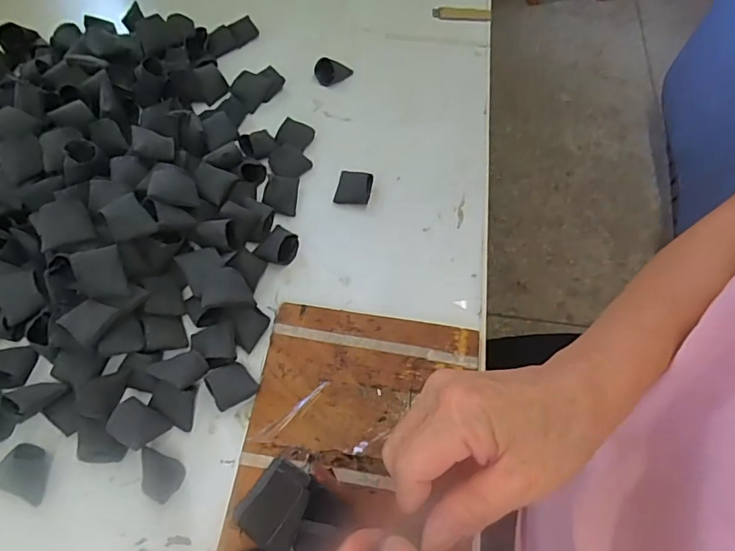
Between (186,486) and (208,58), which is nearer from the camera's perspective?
(186,486)

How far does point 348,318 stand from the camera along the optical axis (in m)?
0.430

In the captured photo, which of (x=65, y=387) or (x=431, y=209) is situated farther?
(x=431, y=209)

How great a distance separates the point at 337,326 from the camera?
1.397 feet

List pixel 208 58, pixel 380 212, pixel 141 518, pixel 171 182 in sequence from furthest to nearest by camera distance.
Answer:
1. pixel 208 58
2. pixel 380 212
3. pixel 171 182
4. pixel 141 518

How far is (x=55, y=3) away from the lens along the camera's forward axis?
27.35 inches

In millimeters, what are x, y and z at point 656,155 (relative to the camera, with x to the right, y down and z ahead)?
(881, -366, 1514)

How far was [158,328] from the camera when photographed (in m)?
0.416

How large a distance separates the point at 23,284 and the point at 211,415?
7.81 inches

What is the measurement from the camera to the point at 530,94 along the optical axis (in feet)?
5.213

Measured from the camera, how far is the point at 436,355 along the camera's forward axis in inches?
16.39

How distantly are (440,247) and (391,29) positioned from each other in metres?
0.328

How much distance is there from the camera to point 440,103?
587 mm

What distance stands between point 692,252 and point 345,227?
29.0 cm

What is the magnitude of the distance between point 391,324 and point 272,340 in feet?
0.344

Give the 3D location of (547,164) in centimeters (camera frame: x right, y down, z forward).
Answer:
(54.7, -33.9, 150.1)

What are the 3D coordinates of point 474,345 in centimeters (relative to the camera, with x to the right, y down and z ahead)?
(9.1, 6.0, 41.9)

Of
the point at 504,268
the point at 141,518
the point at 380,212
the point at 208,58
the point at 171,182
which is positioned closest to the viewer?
the point at 141,518

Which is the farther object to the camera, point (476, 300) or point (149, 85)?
point (149, 85)

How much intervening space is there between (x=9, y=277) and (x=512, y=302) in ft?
3.673

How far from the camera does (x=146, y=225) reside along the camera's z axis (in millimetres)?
404

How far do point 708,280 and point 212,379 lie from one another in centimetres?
35.0

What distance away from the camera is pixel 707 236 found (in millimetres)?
312
